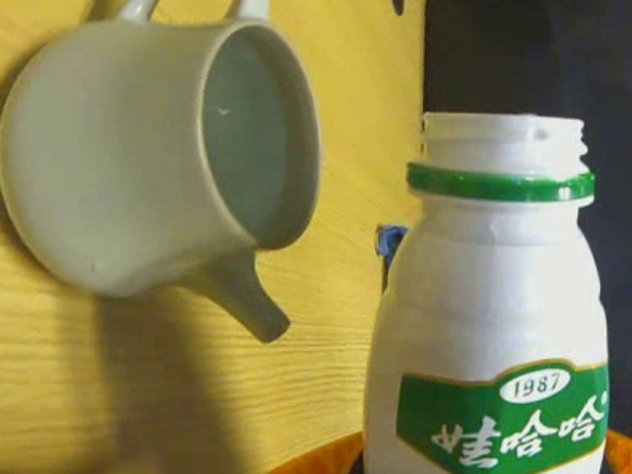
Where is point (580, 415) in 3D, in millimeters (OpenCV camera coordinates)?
(49, 41, 85)

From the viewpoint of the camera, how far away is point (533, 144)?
8.4cm

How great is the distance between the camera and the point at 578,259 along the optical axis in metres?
0.089

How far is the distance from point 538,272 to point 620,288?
1.339ft

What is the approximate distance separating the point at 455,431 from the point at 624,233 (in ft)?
1.409

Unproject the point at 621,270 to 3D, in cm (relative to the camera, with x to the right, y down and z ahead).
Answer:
(28.3, 3.9, 41.5)

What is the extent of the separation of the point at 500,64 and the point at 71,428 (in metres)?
0.527

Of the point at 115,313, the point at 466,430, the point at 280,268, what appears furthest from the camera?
the point at 280,268

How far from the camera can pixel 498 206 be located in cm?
8.6

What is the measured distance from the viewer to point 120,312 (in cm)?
18.6

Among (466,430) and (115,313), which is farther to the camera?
(115,313)

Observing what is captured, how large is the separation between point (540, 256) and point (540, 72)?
0.481 metres

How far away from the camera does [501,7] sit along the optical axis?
0.487 metres

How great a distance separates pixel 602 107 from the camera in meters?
0.449

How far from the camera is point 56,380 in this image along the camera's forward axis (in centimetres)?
15.4

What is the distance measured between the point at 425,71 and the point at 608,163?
234mm

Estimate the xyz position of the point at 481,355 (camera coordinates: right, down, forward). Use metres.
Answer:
(0.028, 0.024, 0.085)

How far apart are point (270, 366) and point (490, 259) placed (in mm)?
204

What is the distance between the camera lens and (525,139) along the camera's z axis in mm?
84

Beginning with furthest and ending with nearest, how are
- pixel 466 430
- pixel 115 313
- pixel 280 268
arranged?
pixel 280 268 → pixel 115 313 → pixel 466 430

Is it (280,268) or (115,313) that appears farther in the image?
(280,268)

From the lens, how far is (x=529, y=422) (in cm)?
8.3
